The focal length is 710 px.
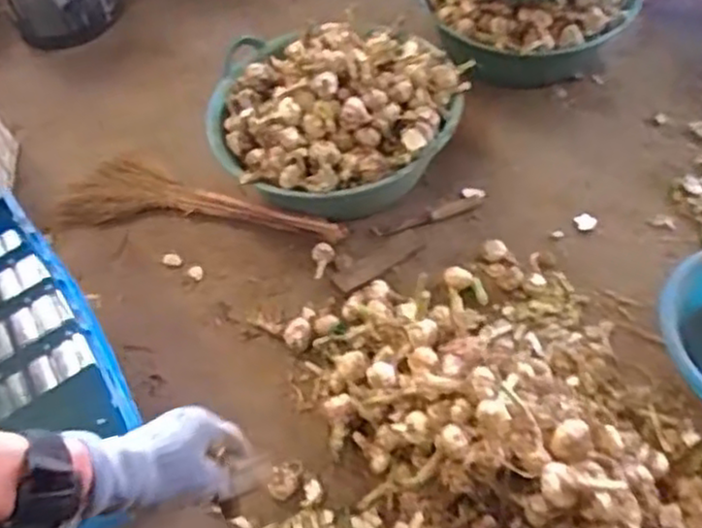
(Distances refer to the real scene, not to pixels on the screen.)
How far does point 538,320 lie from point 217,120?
87.2 centimetres

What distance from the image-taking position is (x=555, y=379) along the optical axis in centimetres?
128.7

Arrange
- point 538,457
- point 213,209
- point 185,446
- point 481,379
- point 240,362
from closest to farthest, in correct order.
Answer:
point 185,446 < point 538,457 < point 481,379 < point 240,362 < point 213,209

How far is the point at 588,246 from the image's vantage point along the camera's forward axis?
1.58m

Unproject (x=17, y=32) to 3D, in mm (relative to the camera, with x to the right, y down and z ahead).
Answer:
(-1032, -717, 2198)

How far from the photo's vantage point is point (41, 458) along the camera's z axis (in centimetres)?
39.0

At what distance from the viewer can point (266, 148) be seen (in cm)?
154.5

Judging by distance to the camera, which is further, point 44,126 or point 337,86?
point 44,126

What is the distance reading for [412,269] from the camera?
4.941ft

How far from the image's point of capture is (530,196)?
1.64m

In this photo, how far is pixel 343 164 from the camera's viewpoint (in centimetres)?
146.3

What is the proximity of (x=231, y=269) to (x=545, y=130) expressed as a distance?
2.792 ft

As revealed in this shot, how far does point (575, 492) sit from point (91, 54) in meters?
1.92

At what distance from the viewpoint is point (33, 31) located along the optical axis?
2.19 meters

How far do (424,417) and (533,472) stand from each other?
211 mm

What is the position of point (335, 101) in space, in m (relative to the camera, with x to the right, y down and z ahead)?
(-0.032, -0.347, 1.515)

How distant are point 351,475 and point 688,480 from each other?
1.915 ft

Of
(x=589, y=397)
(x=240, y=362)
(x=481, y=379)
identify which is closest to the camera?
(x=481, y=379)

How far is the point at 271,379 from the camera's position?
4.681 ft

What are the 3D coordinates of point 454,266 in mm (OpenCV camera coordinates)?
(217, 5, 1493)

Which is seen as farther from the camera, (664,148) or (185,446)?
(664,148)

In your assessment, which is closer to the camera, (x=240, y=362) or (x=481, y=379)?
(x=481, y=379)

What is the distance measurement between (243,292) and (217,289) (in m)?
0.06
